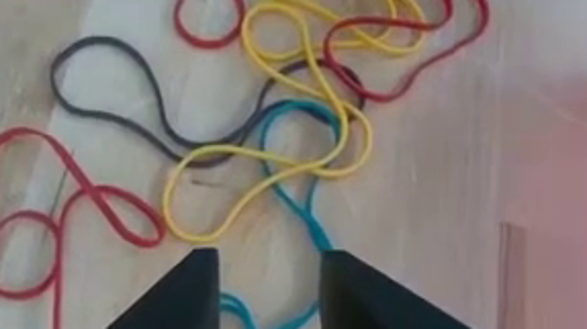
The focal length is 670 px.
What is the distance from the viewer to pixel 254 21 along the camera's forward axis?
10.93 inches

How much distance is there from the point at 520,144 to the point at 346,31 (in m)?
0.085

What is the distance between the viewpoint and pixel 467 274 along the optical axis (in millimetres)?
256

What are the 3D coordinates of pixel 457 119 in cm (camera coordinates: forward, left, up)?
(28.2, -6.6, 1.8)

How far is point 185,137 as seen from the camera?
250 millimetres

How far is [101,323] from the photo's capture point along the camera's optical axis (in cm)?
21.7

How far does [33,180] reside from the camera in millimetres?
230

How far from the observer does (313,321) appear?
23.5cm

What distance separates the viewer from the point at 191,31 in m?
0.269

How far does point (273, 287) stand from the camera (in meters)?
0.236

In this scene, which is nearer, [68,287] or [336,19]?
[68,287]

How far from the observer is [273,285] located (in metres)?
0.236

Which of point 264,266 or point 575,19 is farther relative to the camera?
point 575,19

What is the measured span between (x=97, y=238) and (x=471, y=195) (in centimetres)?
14.4

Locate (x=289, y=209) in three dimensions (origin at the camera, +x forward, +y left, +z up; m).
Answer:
(0.249, 0.002, -0.017)

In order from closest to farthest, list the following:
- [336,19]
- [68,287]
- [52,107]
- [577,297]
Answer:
[68,287] < [52,107] < [577,297] < [336,19]

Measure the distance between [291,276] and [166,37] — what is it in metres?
0.107

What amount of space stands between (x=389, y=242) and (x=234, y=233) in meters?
0.058

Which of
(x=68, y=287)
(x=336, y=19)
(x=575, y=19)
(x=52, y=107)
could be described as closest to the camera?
(x=68, y=287)

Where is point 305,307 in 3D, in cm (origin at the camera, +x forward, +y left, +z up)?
(23.6, -0.4, -5.0)

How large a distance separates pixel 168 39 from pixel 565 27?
0.589 ft

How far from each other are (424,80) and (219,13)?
9.0 cm

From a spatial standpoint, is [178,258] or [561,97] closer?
[178,258]
